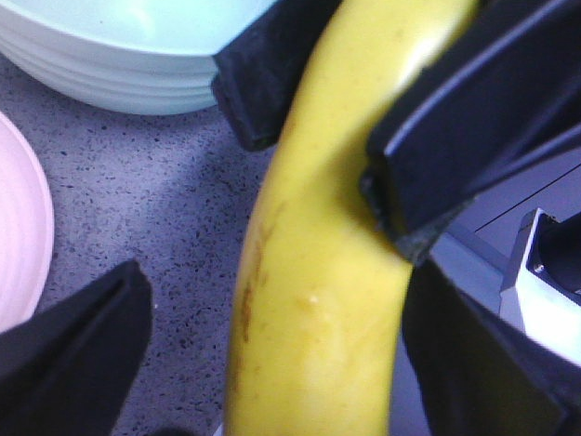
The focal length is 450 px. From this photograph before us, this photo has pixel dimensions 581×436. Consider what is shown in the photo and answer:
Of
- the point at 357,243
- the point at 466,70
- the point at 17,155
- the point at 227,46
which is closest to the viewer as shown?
the point at 466,70

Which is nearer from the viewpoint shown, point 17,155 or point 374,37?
point 374,37

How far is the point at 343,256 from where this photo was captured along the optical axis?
9.0 centimetres

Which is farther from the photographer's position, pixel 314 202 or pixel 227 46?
pixel 227 46

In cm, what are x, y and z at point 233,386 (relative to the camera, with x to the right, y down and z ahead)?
(-1.3, 3.7, 10.3)

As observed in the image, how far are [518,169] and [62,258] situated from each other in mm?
215

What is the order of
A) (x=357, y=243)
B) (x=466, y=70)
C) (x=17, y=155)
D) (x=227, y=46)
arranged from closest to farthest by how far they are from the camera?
1. (x=466, y=70)
2. (x=357, y=243)
3. (x=227, y=46)
4. (x=17, y=155)

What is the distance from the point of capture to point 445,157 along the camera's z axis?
2.79 inches

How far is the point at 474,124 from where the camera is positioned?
0.07 metres

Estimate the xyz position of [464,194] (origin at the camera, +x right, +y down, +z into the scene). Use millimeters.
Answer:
(27, -4, 71)

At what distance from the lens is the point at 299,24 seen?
0.391 ft

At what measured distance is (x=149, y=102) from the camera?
0.22m

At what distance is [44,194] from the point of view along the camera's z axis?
209 millimetres

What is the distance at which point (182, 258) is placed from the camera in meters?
0.24

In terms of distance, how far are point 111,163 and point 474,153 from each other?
228mm

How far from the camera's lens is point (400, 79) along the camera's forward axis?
0.278 feet

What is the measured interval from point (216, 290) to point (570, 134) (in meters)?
0.20

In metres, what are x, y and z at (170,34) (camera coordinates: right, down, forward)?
(-0.081, -0.124, 0.304)

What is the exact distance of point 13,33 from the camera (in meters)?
0.18

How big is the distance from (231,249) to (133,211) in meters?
0.06

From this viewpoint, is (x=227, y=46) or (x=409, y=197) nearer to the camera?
(x=409, y=197)

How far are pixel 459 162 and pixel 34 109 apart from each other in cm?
25.6

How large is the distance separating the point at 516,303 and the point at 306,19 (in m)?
0.42
